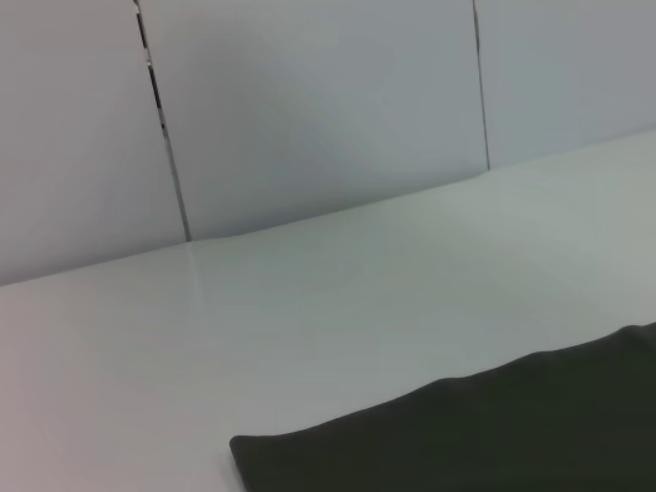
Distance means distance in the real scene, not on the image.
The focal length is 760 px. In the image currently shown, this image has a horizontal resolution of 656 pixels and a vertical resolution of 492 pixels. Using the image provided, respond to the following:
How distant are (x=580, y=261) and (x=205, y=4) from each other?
473mm

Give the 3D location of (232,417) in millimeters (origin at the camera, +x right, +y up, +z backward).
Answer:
(-61, -110, -492)

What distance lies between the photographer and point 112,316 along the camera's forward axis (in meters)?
0.70

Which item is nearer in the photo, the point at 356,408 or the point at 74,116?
the point at 356,408

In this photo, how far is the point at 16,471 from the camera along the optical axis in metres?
0.47

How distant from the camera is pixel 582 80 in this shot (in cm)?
100.5

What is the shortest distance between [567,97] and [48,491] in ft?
2.64

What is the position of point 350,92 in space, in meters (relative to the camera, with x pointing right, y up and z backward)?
(0.027, 0.181, -0.897)

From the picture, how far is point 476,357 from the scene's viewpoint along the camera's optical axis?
519mm

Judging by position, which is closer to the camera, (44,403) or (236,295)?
(44,403)

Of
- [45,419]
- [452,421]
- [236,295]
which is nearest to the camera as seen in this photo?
[452,421]

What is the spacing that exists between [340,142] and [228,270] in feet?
0.75

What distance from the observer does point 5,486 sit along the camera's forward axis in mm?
458

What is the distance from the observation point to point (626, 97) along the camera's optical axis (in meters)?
1.04

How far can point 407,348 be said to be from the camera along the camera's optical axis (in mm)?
546

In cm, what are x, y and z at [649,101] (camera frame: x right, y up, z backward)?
(44.0, 19.9, -105.5)

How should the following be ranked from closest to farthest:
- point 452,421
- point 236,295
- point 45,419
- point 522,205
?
point 452,421 < point 45,419 < point 236,295 < point 522,205

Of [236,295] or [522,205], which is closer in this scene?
[236,295]

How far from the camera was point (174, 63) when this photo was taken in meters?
0.83

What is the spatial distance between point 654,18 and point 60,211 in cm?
79.7

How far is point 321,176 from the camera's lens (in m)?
0.91

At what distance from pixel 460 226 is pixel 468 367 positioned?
309 mm

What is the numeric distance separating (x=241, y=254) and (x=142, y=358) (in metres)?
0.24
